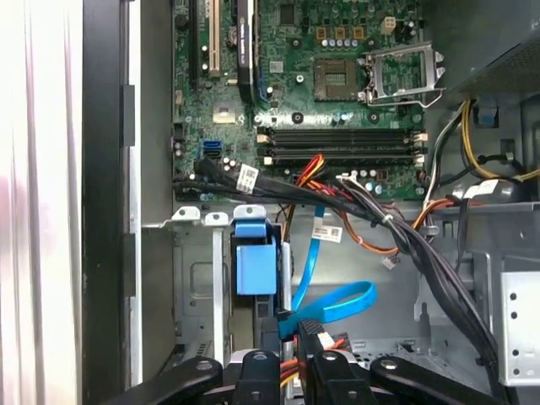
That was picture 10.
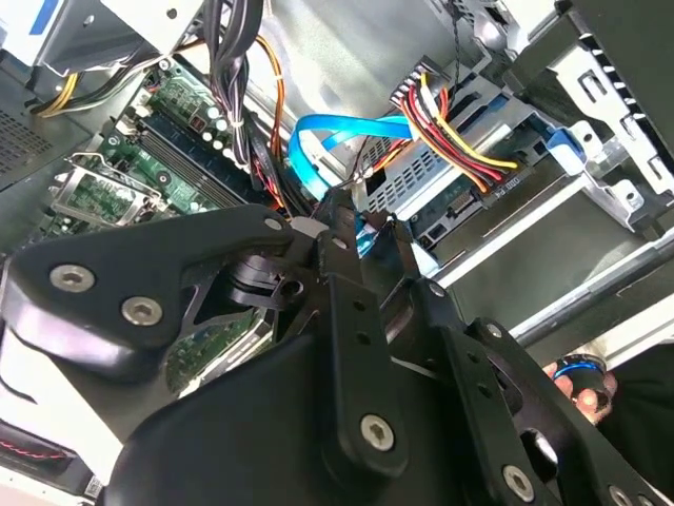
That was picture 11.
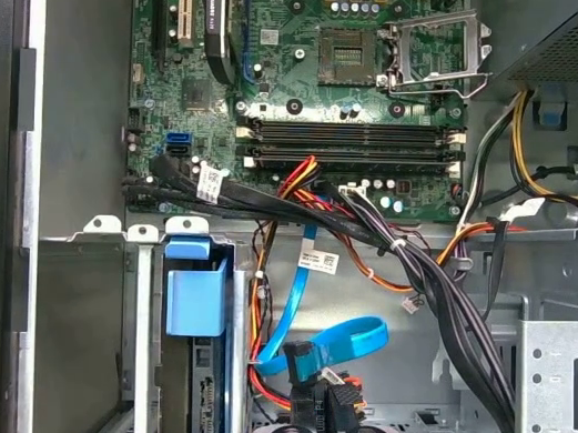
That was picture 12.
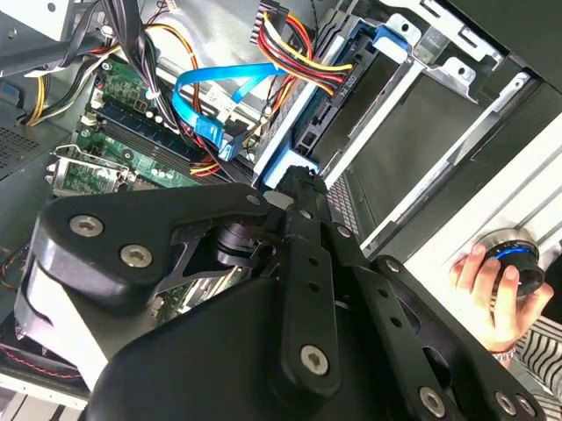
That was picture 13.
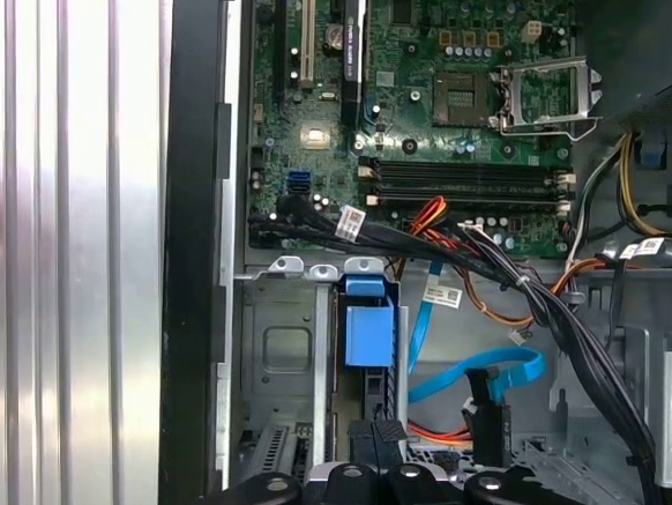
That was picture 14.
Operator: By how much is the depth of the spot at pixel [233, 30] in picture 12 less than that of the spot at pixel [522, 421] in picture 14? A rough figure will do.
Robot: 9 centimetres
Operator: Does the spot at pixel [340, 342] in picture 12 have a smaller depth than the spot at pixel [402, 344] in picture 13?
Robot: nope
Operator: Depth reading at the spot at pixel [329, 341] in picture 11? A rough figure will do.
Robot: 8 centimetres
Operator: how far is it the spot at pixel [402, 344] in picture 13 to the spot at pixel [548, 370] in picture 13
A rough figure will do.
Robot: 71 centimetres
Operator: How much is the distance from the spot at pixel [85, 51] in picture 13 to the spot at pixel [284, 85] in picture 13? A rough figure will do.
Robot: 15 centimetres
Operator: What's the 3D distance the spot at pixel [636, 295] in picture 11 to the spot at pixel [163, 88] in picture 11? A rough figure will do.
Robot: 31 centimetres
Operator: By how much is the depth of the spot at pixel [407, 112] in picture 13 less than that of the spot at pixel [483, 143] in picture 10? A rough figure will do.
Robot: 5 centimetres
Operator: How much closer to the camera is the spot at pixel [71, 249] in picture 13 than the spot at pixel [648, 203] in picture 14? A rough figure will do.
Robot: 29 centimetres
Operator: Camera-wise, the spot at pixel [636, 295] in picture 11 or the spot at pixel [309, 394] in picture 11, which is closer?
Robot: the spot at pixel [309, 394] in picture 11
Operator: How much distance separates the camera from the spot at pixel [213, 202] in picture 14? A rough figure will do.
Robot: 19 centimetres
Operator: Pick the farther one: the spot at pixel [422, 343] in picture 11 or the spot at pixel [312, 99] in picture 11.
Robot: the spot at pixel [312, 99] in picture 11
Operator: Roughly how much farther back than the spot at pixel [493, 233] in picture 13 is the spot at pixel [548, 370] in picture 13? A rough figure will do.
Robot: 18 centimetres
